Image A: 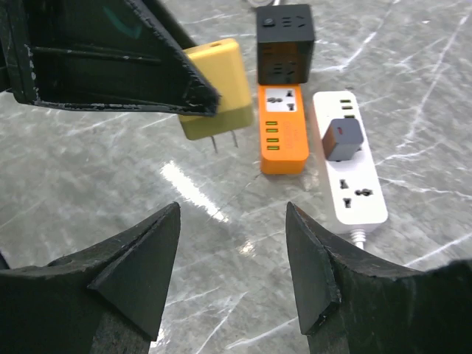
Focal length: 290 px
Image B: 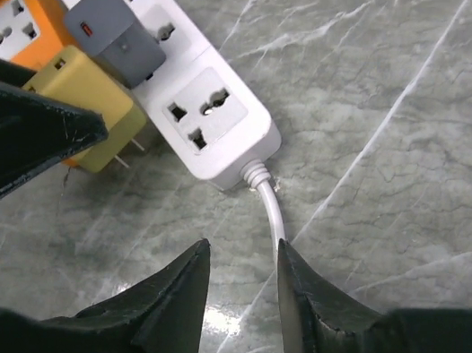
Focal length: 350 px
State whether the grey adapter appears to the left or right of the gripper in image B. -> left
